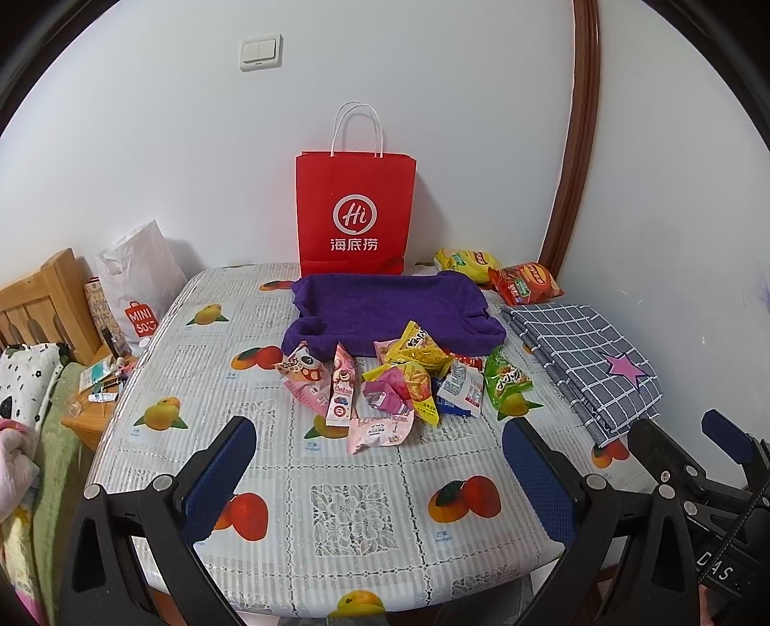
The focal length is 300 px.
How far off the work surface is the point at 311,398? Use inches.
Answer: Measured up from the work surface, the point at 311,398 is at 0.7 inches.
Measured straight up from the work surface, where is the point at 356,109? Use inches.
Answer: Relative to the work surface, the height of the point at 356,109 is 14.6 inches.
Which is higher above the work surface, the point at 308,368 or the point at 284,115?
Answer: The one that's higher is the point at 284,115.
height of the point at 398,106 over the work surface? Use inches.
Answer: Measured up from the work surface, the point at 398,106 is at 15.2 inches.
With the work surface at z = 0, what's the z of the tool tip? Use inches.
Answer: The fingertips are 7.3 inches off the work surface.
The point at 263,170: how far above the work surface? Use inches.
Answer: Relative to the work surface, the height of the point at 263,170 is 9.3 inches.
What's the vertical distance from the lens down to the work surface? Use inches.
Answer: The lens's height over the work surface is 11.5 inches.
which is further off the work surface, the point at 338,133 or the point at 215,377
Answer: The one that's higher is the point at 338,133.
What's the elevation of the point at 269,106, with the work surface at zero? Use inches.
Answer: The point at 269,106 is 15.1 inches above the work surface.
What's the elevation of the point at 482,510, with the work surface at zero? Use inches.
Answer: Relative to the work surface, the height of the point at 482,510 is 0.0 inches.
